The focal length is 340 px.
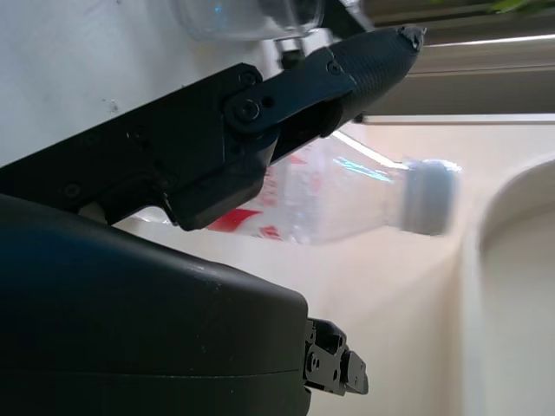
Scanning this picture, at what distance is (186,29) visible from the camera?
9.56 inches

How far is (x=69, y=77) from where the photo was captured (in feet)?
0.561

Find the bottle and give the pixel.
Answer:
(347, 204)

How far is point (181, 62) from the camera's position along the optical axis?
0.242m

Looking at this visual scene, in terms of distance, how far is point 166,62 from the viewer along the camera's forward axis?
230 mm

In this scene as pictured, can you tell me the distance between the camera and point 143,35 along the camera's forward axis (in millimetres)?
209
